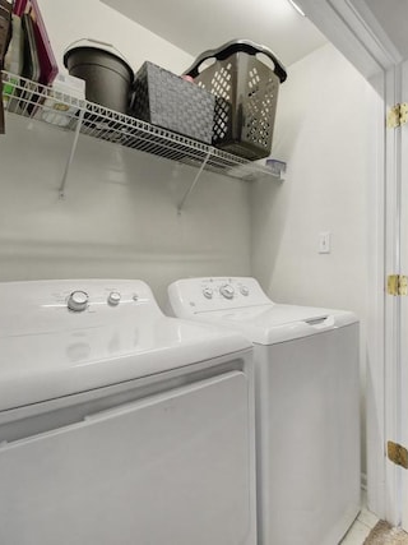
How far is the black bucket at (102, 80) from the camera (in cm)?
120.6
